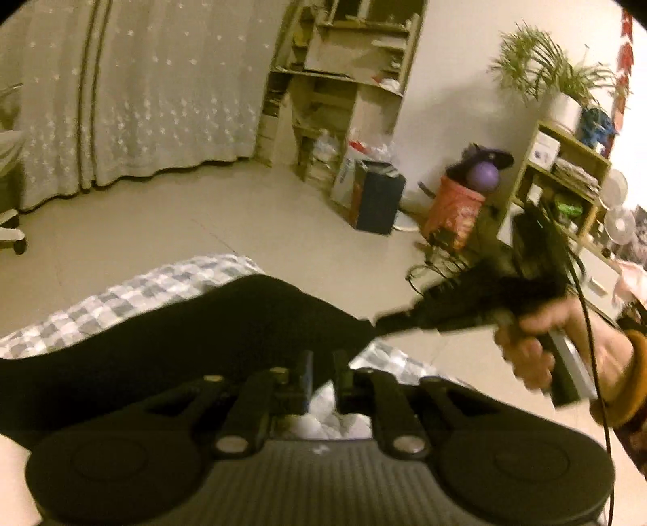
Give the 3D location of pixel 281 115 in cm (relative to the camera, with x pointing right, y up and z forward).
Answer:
(-23.6, 108.8, 172.0)

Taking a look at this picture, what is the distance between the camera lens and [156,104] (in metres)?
1.19

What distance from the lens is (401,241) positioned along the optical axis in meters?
1.39

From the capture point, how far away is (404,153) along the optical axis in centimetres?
157.6

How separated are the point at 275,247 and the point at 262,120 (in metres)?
1.20

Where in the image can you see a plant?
(538, 68)

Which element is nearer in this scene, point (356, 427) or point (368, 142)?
point (356, 427)

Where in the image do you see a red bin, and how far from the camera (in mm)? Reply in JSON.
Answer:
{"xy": [457, 210], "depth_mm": 1297}

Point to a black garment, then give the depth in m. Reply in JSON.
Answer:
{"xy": [194, 323], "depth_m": 0.189}

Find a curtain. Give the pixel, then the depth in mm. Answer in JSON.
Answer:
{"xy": [141, 89], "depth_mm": 1074}

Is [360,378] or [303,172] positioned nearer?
[360,378]

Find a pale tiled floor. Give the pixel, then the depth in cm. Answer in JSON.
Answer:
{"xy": [242, 218], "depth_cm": 124.6}

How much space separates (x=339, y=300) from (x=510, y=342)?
715mm

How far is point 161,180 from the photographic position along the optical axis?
1.43 metres

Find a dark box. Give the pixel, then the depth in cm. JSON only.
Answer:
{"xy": [378, 202], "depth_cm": 128.0}

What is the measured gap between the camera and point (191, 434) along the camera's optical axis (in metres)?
0.06

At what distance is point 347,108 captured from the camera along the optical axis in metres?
1.57

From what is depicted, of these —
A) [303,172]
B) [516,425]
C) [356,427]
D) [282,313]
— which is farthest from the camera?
[303,172]

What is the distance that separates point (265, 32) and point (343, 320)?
1.95m

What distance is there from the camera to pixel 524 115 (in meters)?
1.04

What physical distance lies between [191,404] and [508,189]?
63.53 inches

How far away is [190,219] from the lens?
1157 millimetres

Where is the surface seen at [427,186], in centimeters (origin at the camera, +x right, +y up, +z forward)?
(60.8, 55.7, 156.6)
